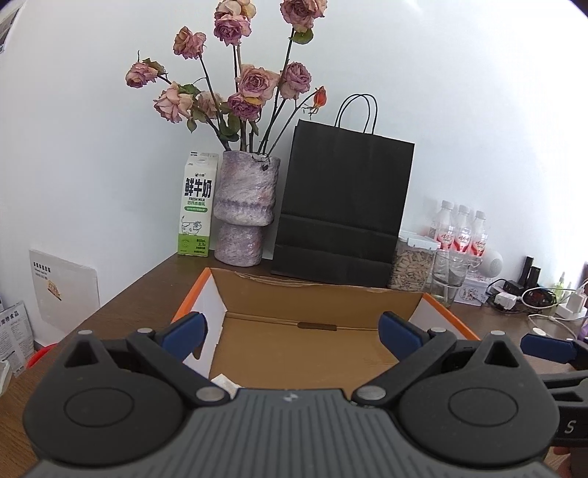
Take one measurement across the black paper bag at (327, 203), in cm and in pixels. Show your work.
Physical size ~ 24.8 cm
Edge pixels: (283, 196), (401, 217)
Size in pixels = sqrt((401 - 283)**2 + (217 - 196)**2) = 120 px
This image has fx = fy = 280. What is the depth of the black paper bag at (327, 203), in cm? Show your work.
Depth = focal length * physical size / size in pixels = 280 * 24.8 / 120 = 57.9 cm
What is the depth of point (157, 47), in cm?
56.1
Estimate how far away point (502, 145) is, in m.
0.59
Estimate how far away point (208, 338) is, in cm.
28.1
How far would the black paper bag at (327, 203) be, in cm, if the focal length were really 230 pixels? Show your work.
Depth = focal length * physical size / size in pixels = 230 * 24.8 / 120 = 47.5 cm
